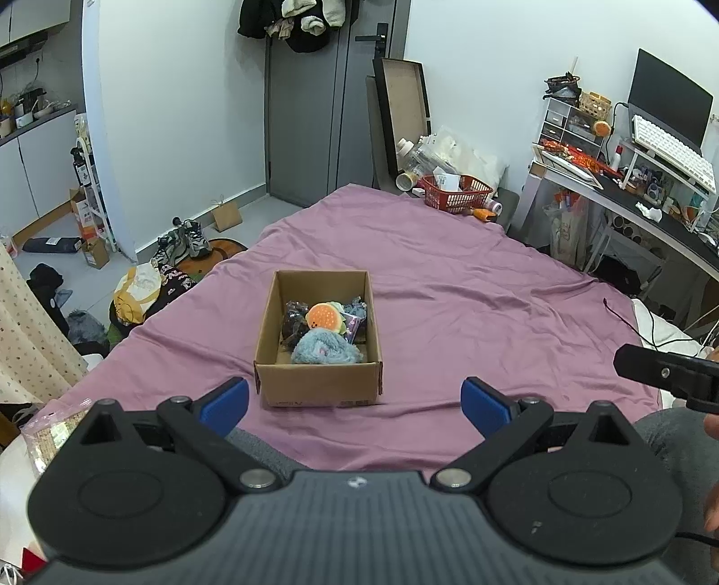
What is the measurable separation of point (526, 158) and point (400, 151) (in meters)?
0.520

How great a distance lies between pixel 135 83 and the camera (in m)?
0.911

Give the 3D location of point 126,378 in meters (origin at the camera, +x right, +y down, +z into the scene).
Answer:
(-0.368, 0.123, 0.435)

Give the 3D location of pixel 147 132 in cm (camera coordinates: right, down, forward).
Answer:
(-89.2, -72.1, 109.1)

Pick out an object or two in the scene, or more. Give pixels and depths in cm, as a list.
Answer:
- purple bedsheet (472, 315): 58.9 cm
- fuzzy blue plush (326, 347): 43.3 cm
- floor (99, 286): 118.4 cm
- open cardboard box (315, 383): 39.9 cm
- red basket (456, 197): 89.8 cm
- orange burger plush (324, 315): 47.9 cm

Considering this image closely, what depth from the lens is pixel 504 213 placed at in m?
1.018

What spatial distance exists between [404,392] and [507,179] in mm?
1077

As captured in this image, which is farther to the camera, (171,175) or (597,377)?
(171,175)

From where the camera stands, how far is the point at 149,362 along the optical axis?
468 millimetres

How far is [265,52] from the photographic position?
53.09 inches

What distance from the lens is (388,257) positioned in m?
0.717

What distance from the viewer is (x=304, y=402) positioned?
428 mm

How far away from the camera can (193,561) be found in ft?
0.116

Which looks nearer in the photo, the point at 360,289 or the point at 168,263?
the point at 360,289

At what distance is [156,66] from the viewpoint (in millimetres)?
939

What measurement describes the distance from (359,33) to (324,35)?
0.152 m

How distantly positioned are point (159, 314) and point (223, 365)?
184mm

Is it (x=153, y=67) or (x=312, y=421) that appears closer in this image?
(x=312, y=421)
